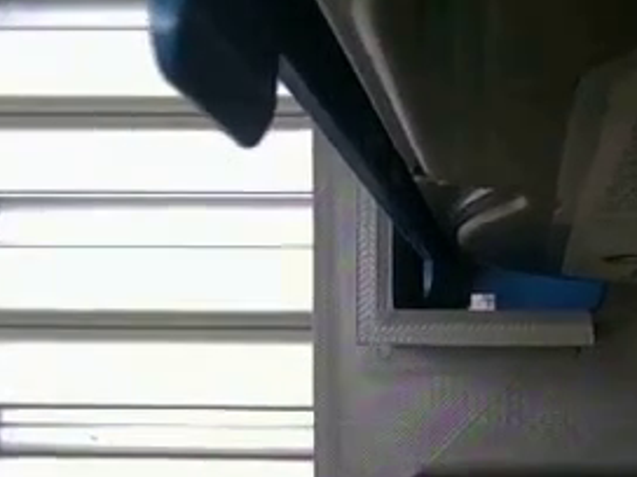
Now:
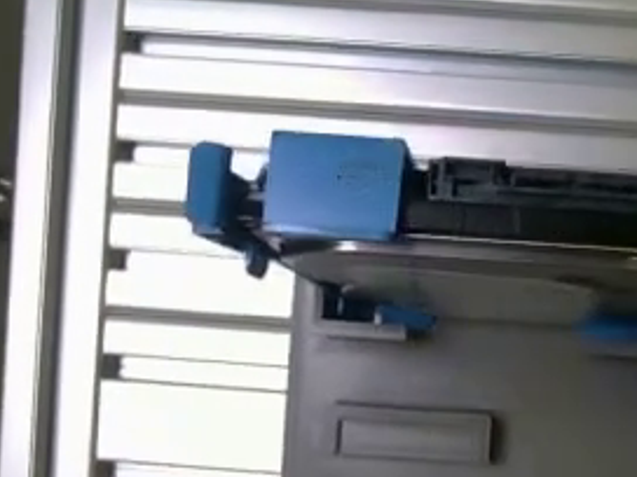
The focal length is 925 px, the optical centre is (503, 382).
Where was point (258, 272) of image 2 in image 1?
[244, 98]
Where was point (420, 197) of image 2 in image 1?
moved
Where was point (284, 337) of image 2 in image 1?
[302, 351]
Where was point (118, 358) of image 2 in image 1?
out of view
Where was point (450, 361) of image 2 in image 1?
out of view
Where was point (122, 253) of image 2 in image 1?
out of view
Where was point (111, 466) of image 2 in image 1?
out of view
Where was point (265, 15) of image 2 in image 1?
out of view
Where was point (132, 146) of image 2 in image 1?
out of view
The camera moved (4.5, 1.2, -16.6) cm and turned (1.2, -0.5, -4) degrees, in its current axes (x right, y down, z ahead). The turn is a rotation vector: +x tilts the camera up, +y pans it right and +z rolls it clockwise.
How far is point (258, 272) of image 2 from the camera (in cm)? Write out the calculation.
Same point in image 1: (244, 98)
Lens distortion: small
Without the rotation = (244, 98) rotated by (-1.2, 0.5, 4) degrees = (274, 103)
Parallax in y = 103 − 272 = -169 px
Pixels from centre = 103 − 382 = -279 px
Depth = (focal length × move down − pixels from centre × move ahead) ÷ parallax = (925 × 1.2 − (-279) × (-16.6)) ÷ (-169) = (1110 − 4631.4) ÷ (-169) = -3521.4 ÷ (-169) = 20.8 cm
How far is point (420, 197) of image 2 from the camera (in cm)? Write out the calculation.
Same point in image 1: it moved, so can't triangulate
Estimated depth ≈ 18.3 cm
